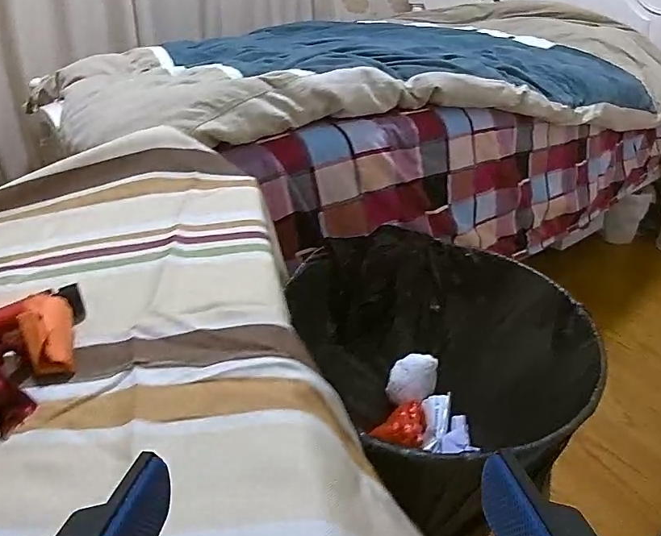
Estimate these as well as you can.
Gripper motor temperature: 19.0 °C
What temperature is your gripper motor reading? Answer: My gripper motor is reading 19.0 °C.
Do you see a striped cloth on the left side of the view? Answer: Yes, a cloth with stripes covers the surface on the left.
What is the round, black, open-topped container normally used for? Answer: Holding trash.
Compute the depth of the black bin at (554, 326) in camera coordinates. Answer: 40.7 centimeters.
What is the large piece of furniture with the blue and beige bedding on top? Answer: It is a bed.
